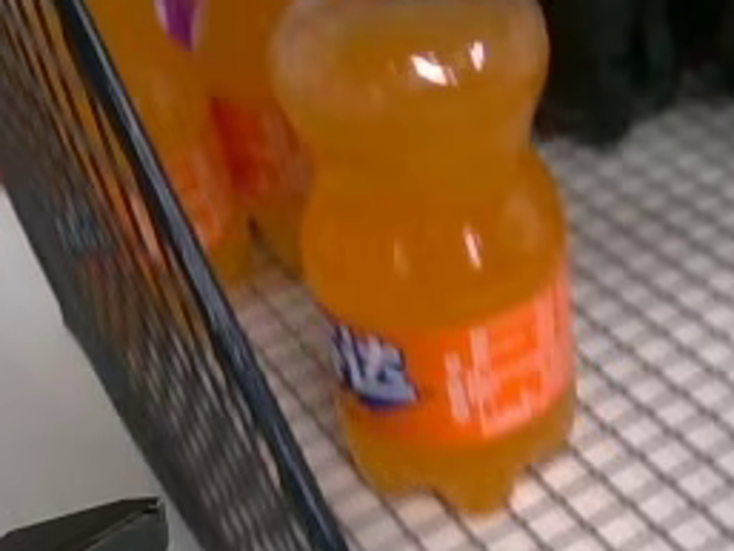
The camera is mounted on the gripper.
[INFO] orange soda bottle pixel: (x=432, y=218)
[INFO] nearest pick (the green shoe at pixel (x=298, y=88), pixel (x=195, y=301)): not in this picture
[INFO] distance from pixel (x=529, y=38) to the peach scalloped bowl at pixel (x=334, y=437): no peach scalloped bowl visible
